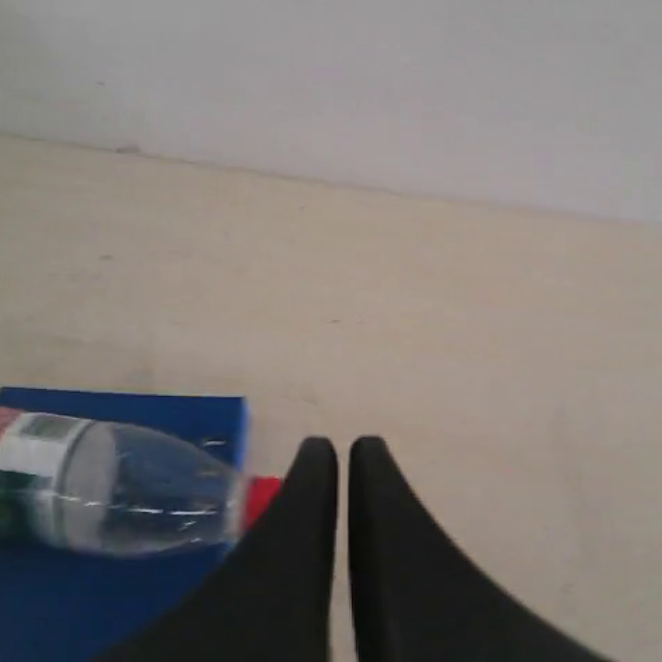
Q: To get the tool pointing straight at the binder at (39, 607), which way do I go and by how much? [cm] Roughly is fine. Reply in plain English.
A: Shift 15 cm left and 18 cm down.
Q: Distance the end effector must still advance to come level with the bottle at (65, 482)? [cm] Roughly is fine. Reply in plain English.
A: Approximately 17 cm.
Q: Could you work out how far sideways the hand has to go to line up with the bottle at (65, 482)? [cm] Roughly is fine. Reply in plain English.
A: 13 cm left to line up with the bottle at (65, 482).
Q: Along the tool's pointing axis, how far past the tip is the binder at (39, 607)? [cm] Roughly is fine. Reply in plain English.
A: 16 cm from the fingertips.
